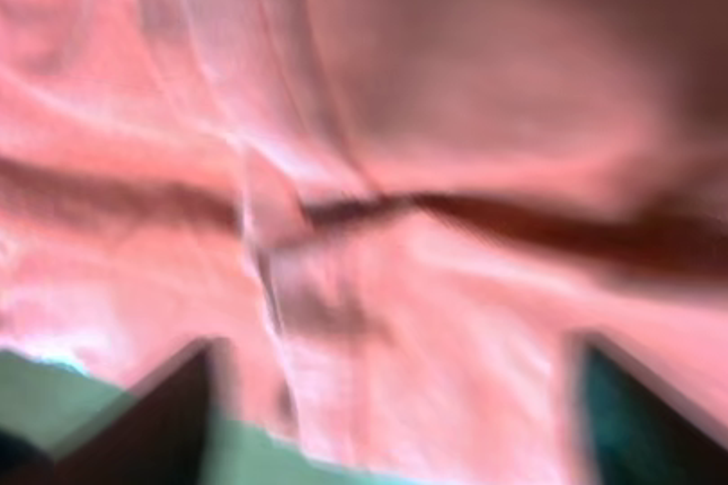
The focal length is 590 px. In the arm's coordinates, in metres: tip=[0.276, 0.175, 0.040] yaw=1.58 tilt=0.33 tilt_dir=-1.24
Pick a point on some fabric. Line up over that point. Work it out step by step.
Fabric: at (248, 81)
Spot straight below the gripper: (457, 225)
Error right in the picture ≈ -0.045 m
Error up in the picture ≈ 0.031 m
Picture right, in the arm's axes = (cos(yaw), sin(yaw)) = (cos(1.58), sin(1.58)) = (-0.009, 1.000)
Picture up, in the arm's axes = (-sin(yaw), cos(yaw)) = (-1.000, -0.009)
Move = error right * picture right + error up * picture up = -0.045 * (-0.009, 1.000) + 0.031 * (-1.000, -0.009) = (-0.031, -0.045) m
Goal = tip + move = (0.276, 0.175) + (-0.031, -0.045) = (0.245, 0.130) m
Distance to move = sqrt((-0.031)^2 + (-0.045)^2) = 0.055 m
Already lined up (within 0.02 m)? 0.055 >= 0.02, so no
